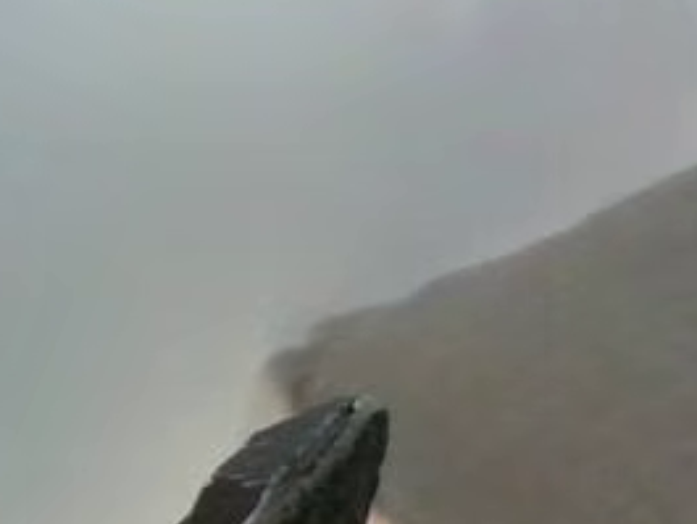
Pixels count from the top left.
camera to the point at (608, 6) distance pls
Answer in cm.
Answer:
about 40.1 centimeters
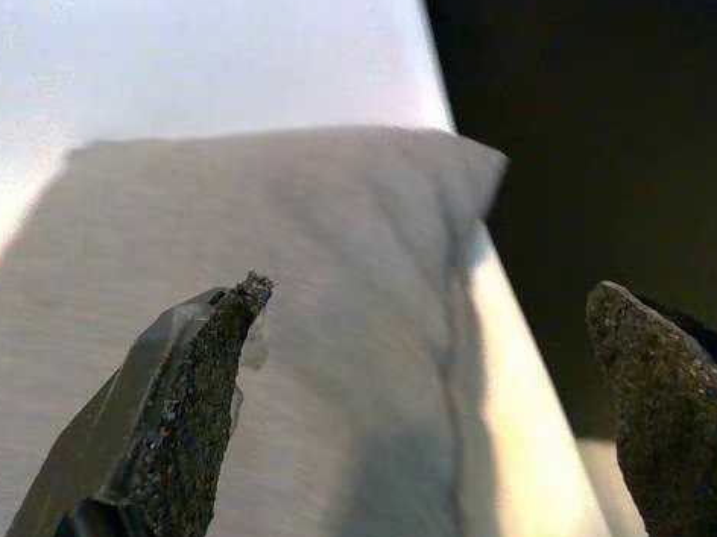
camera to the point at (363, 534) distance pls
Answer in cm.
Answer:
about 19.3 centimeters
